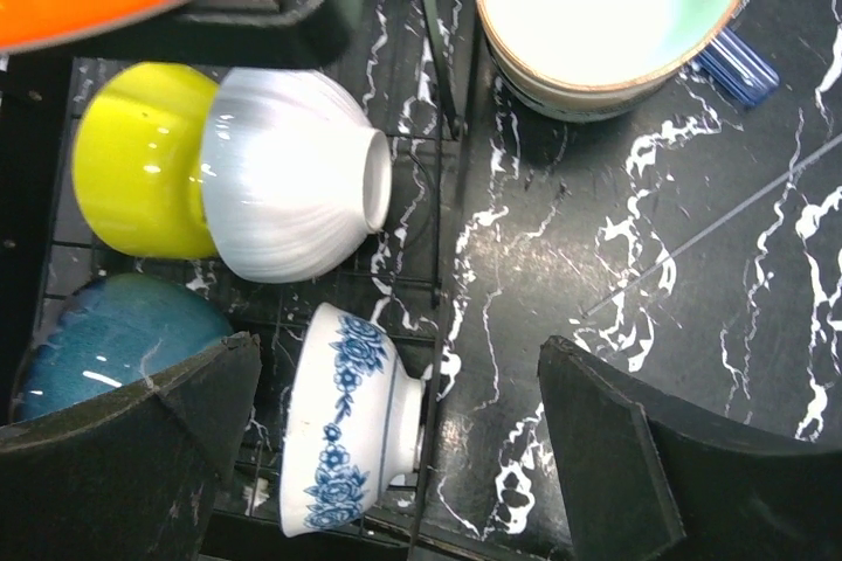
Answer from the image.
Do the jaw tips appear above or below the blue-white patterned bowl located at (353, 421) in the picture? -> above
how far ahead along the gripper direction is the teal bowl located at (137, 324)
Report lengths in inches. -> roughly 2.3 inches
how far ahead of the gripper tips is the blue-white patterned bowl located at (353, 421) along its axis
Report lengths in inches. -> roughly 0.6 inches
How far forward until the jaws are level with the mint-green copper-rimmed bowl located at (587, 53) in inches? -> roughly 5.9 inches
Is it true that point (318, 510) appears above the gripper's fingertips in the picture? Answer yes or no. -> no
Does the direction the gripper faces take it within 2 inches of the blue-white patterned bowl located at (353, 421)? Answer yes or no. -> no
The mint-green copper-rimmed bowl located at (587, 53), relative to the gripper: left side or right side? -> right
